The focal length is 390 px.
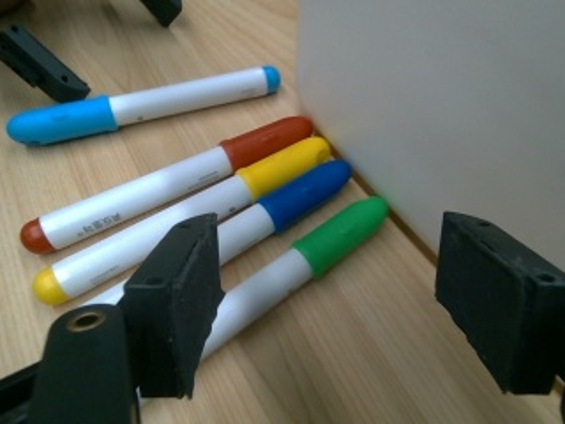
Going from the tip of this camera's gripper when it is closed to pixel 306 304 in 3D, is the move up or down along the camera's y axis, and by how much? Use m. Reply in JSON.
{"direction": "down", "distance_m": 0.031}

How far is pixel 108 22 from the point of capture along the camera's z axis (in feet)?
0.83

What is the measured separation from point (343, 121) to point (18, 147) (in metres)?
0.16

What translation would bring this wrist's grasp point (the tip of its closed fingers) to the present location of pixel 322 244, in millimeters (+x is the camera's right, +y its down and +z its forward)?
(3, 7, 43)

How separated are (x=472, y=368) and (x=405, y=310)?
32 millimetres

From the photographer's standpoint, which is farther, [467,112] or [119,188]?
[119,188]

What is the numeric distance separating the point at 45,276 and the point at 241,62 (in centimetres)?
16.0

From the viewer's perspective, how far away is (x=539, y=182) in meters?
0.10

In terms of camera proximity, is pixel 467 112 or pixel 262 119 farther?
pixel 262 119

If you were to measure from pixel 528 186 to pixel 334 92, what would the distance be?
8.7 cm

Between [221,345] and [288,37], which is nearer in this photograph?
[221,345]

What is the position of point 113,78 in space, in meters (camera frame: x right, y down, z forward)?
(-0.097, -0.077, 0.223)

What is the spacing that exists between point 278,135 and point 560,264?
0.12m

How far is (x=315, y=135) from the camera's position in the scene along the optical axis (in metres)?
0.20

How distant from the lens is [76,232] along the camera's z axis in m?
0.16

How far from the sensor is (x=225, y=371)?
0.14 meters

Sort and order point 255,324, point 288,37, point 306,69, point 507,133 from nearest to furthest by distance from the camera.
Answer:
1. point 507,133
2. point 255,324
3. point 306,69
4. point 288,37

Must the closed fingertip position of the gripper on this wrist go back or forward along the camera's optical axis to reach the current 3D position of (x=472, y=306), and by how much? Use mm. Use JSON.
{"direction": "back", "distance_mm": 30}

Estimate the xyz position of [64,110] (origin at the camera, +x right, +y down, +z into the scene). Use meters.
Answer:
(-0.103, -0.048, 0.185)

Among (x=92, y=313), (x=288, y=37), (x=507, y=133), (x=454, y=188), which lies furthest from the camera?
(x=288, y=37)

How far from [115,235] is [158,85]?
0.10 meters

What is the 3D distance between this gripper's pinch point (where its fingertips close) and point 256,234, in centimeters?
5.3

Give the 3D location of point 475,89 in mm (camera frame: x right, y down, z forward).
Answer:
(52, -33, 102)

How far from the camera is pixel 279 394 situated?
5.46 inches

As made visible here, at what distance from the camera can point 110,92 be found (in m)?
0.22

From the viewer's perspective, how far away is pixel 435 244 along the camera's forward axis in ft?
0.50

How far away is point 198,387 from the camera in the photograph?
0.456 feet
